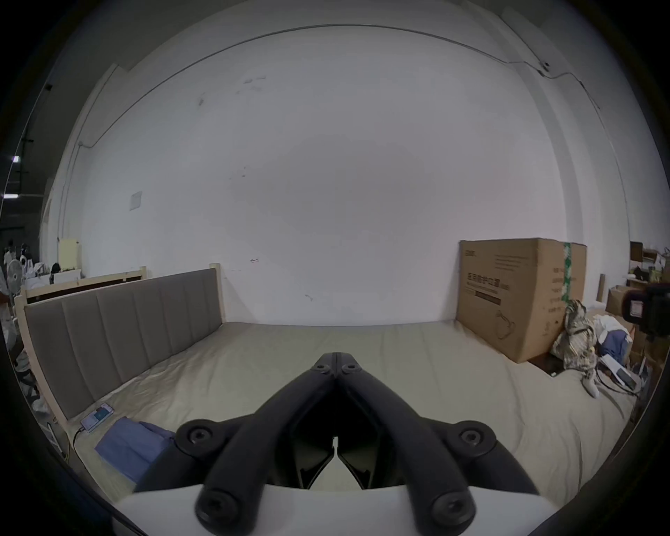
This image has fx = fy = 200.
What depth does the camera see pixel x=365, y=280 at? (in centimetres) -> 110.2 cm.
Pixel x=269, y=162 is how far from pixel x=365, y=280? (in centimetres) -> 91.9 cm.
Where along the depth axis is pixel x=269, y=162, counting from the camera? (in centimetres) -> 106.7 cm.
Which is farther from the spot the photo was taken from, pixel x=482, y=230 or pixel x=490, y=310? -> Pixel x=482, y=230.
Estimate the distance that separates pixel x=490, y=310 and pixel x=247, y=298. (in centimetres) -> 135.8 cm.
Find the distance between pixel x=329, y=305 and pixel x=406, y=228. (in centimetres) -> 61.8 cm.
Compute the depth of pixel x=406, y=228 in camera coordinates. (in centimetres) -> 105.9 cm.
